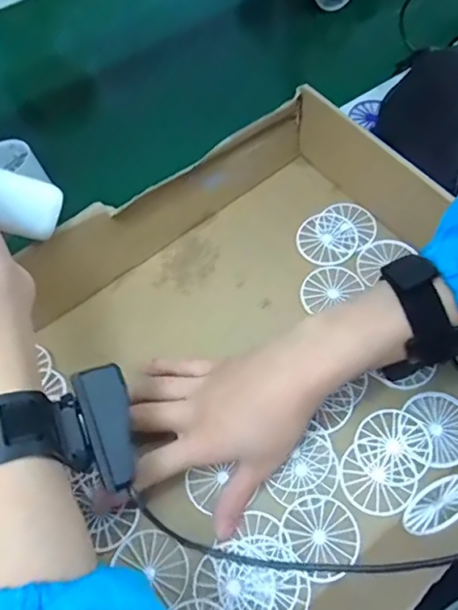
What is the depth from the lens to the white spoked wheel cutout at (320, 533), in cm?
34.2
